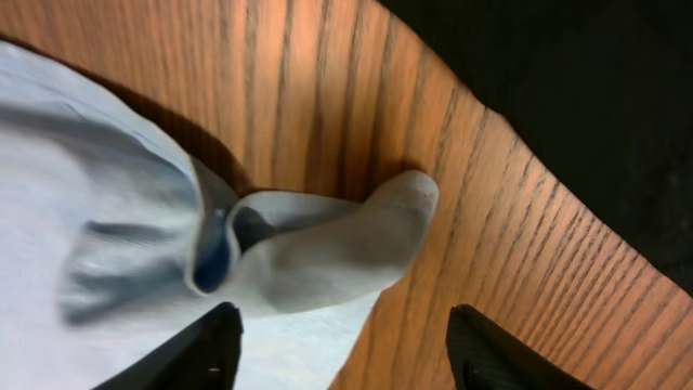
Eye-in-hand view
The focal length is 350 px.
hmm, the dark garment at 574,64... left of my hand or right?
Right.

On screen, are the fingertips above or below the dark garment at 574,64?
Below.

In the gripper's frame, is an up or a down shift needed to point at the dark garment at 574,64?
Up.

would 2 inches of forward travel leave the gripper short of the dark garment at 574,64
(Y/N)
N.

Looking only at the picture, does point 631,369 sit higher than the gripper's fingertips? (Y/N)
N.

